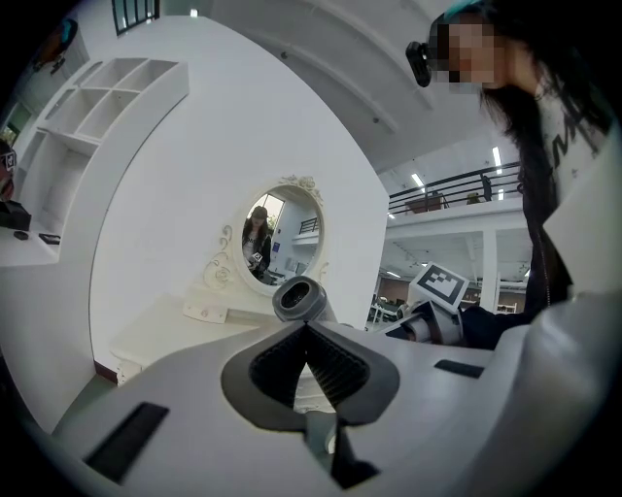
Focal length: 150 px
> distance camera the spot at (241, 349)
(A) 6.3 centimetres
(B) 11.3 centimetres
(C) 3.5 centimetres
A
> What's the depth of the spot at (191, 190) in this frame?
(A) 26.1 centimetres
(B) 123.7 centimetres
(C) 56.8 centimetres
C
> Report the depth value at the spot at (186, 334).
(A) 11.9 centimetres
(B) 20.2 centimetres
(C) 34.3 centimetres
C
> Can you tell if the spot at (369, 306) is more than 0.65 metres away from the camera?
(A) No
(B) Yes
B
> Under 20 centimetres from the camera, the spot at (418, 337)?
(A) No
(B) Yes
B
